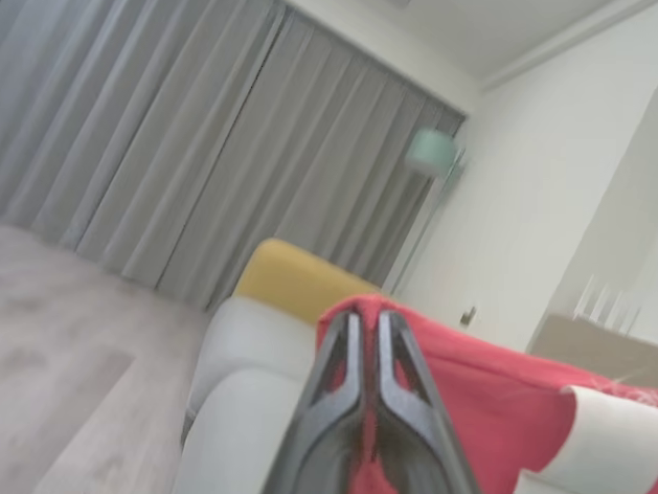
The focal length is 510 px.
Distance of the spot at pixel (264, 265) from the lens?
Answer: About 103.1in.
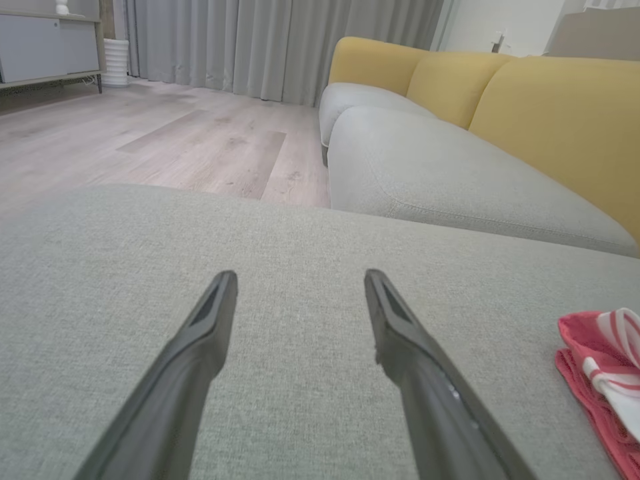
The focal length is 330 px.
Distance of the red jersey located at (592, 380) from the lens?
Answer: About 7.6in.
